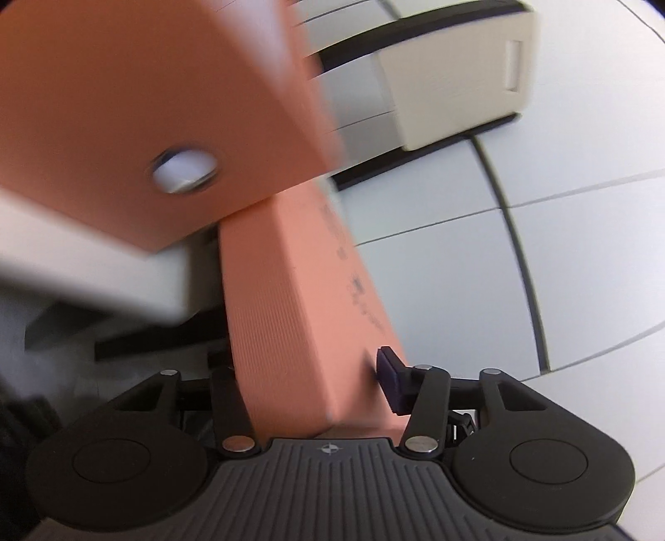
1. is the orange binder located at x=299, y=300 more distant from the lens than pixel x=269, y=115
Yes.
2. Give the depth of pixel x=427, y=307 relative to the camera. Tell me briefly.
Pixel x=427, y=307 sits 58.4 cm from the camera.
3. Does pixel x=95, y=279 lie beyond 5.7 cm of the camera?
Yes.
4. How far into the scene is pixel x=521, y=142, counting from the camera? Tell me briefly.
Pixel x=521, y=142 has a depth from the camera of 57.7 cm.
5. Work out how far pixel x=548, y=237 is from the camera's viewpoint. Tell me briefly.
The range from the camera to pixel x=548, y=237 is 52.7 cm.
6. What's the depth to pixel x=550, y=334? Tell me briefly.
Pixel x=550, y=334 is at a depth of 49.6 cm.
